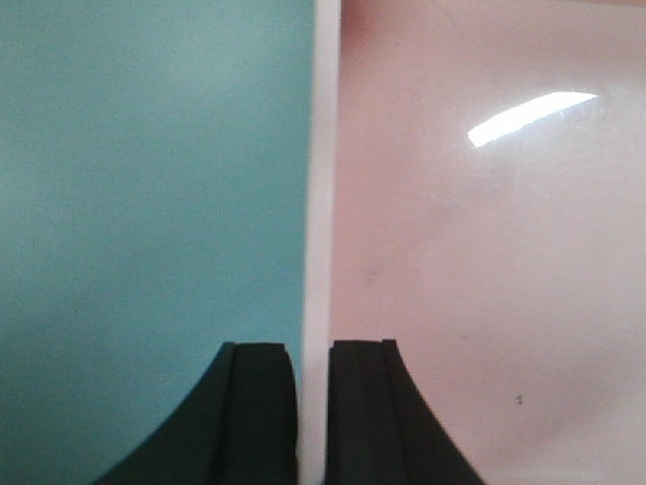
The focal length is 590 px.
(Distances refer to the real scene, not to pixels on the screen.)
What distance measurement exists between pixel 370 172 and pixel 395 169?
11 mm

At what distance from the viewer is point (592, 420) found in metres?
0.268

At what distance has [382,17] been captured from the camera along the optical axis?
0.900 feet

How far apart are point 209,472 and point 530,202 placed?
214 mm

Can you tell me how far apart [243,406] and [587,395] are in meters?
0.216

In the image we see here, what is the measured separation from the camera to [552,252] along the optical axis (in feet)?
0.856

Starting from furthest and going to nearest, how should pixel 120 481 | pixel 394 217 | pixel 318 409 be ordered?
1. pixel 394 217
2. pixel 318 409
3. pixel 120 481

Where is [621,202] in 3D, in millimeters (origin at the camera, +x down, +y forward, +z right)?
(-18, 268, 132)

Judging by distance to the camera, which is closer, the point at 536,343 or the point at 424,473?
the point at 424,473

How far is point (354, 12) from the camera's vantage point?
30.5cm

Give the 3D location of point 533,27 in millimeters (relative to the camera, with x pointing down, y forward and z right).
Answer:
(-95, 265, 93)

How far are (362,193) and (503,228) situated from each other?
2.45 inches

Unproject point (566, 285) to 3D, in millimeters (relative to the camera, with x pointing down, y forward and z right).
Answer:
(18, 262, 105)

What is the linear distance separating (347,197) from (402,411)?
0.177 m

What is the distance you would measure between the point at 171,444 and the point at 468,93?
0.700 feet

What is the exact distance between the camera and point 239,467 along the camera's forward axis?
81mm

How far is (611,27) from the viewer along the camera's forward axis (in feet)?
0.893

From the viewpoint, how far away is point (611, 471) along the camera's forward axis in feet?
0.886

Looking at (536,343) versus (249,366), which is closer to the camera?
(249,366)

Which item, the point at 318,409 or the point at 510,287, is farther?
the point at 510,287

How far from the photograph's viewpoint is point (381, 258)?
251mm

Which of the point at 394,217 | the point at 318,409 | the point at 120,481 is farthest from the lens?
the point at 394,217

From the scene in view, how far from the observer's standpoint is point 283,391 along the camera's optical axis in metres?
0.097
